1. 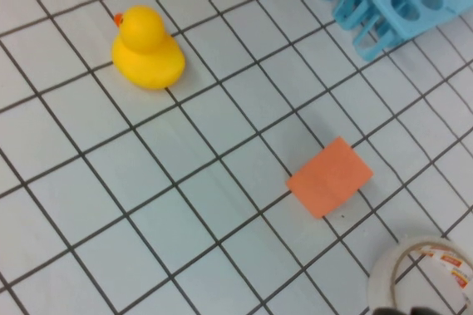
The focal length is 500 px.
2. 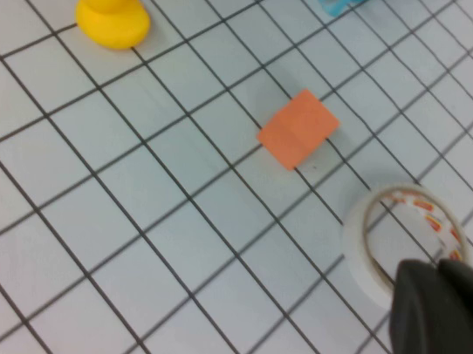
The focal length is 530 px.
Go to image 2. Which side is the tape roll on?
right
